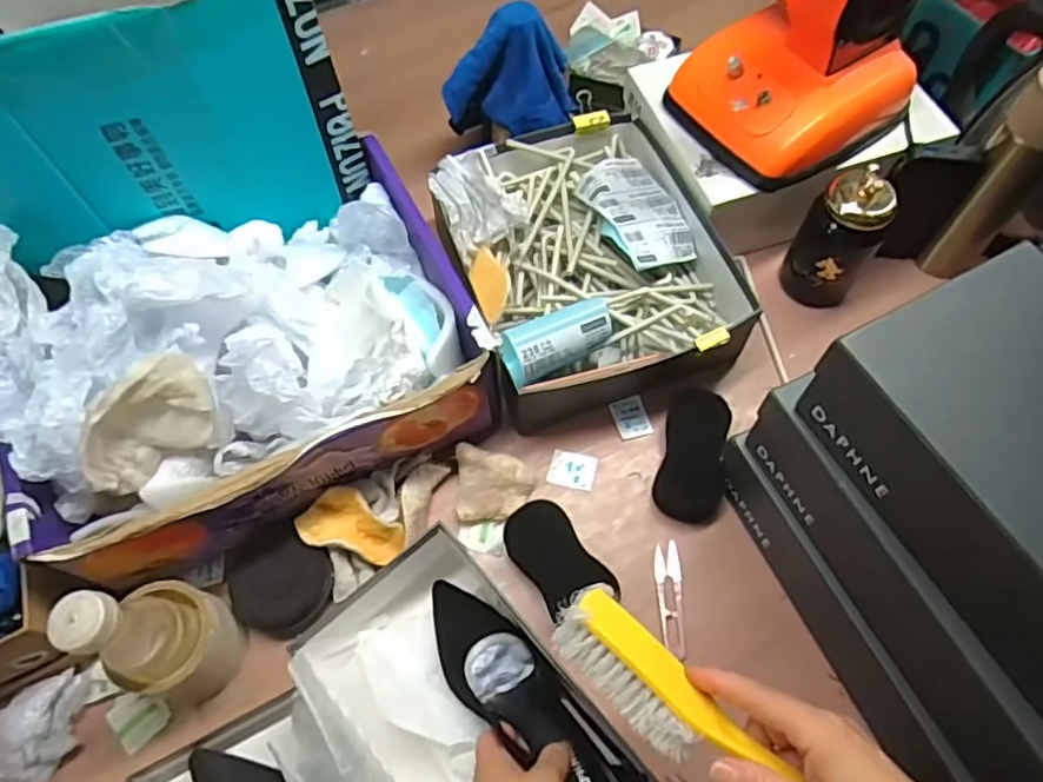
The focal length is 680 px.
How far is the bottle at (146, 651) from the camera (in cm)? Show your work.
Edge pixels: (57, 601), (240, 668)
Real span: about 15.3 cm
Span in the image = sqrt((240 - 57)^2 + (668 - 601)^2) = 195 px
Depth = focal length * real span / span in the image = 680 * 15.3 / 195 = 53.4 cm
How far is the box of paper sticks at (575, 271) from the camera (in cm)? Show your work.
Edge pixels: (562, 126), (640, 395)
Real span: about 30.1 cm
Span in the image = sqrt((640 - 562)^2 + (395 - 126)^2) = 280 px
Depth = focal length * real span / span in the image = 680 * 30.1 / 280 = 73.1 cm
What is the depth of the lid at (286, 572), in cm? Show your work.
Edge pixels: (280, 521), (280, 639)
Real span: about 10.8 cm
Span in the image = 639 - 521 = 118 px
Depth = focal length * real span / span in the image = 680 * 10.8 / 118 = 62.2 cm
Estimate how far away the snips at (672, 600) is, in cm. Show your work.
Edge pixels: (669, 539), (675, 655)
Real span: about 10.7 cm
Span in the image = sqrt((675 - 669)^2 + (655 - 539)^2) = 116 px
Depth = focal length * real span / span in the image = 680 * 10.7 / 116 = 62.7 cm
